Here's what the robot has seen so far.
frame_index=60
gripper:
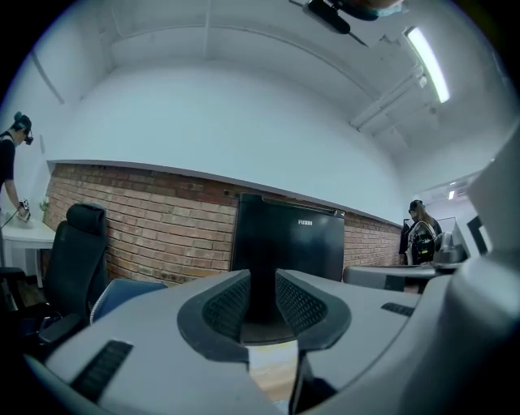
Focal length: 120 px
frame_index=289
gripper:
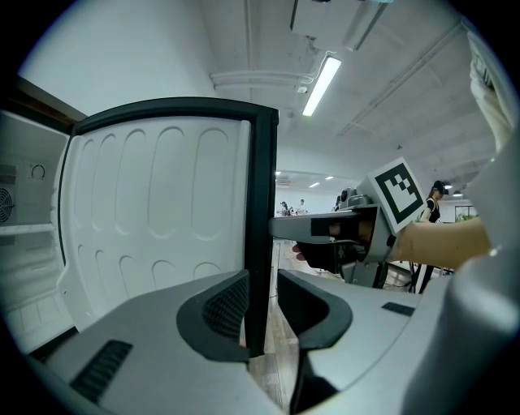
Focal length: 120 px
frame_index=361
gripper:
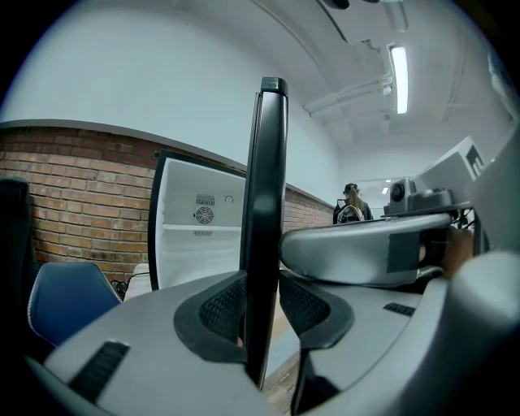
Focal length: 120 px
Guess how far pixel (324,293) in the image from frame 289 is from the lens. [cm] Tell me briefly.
The camera is 6.3 cm from pixel (324,293) in the image from frame 289.
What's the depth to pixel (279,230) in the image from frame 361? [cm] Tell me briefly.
About 10.8 cm.
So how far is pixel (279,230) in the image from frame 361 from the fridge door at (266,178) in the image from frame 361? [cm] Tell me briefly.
About 4.8 cm.
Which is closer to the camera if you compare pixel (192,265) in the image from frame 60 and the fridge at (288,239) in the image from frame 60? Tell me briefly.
The nearer one is the fridge at (288,239) in the image from frame 60.
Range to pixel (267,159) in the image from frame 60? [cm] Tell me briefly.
The camera is 81.1 cm from pixel (267,159) in the image from frame 60.
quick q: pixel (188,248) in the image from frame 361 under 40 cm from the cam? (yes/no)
No.
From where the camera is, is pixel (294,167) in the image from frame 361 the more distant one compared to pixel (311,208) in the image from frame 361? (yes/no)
No.
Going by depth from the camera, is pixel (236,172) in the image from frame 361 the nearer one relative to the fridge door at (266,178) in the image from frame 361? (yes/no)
No.
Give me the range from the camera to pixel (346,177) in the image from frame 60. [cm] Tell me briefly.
105.4 cm.
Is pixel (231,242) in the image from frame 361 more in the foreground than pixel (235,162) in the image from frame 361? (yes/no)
Yes.
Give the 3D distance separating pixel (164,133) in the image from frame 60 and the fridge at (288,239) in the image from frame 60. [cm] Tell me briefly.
About 99.6 cm apart.
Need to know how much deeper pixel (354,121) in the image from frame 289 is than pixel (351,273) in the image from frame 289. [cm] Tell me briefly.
196.9 cm behind.
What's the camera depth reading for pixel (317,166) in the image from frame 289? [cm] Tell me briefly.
That's 285.2 cm.
